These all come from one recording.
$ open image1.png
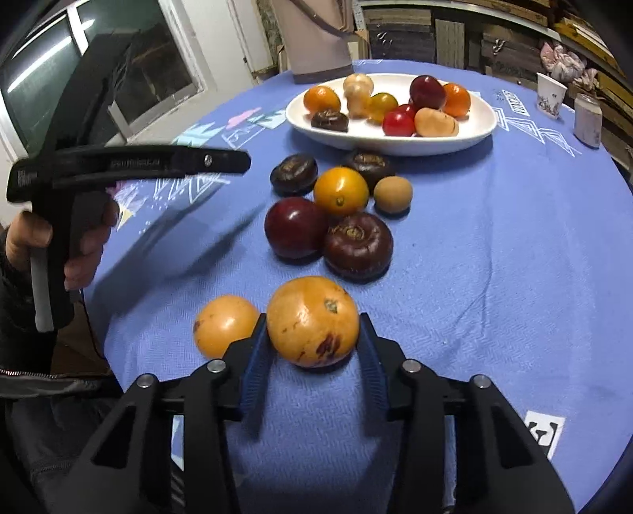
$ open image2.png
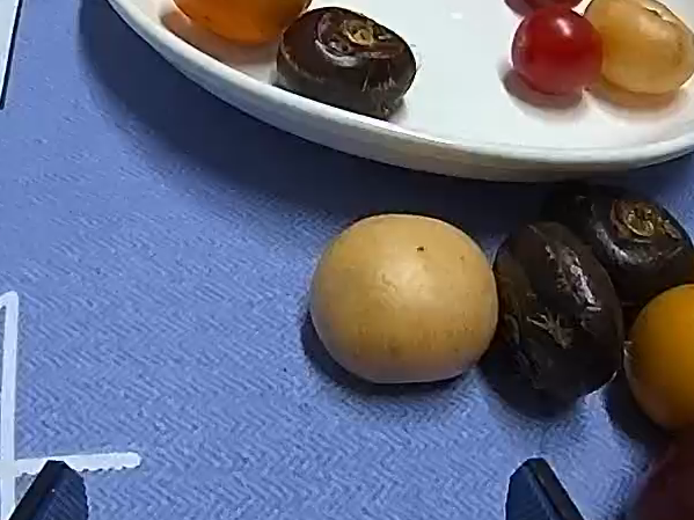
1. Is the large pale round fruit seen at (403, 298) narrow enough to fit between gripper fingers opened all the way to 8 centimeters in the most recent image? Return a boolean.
true
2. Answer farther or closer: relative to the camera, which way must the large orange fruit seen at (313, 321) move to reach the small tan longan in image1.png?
farther
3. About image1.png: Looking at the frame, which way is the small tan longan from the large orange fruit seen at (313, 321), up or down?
up
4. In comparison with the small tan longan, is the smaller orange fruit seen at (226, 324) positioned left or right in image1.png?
left
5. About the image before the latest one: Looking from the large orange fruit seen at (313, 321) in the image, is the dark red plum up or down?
up
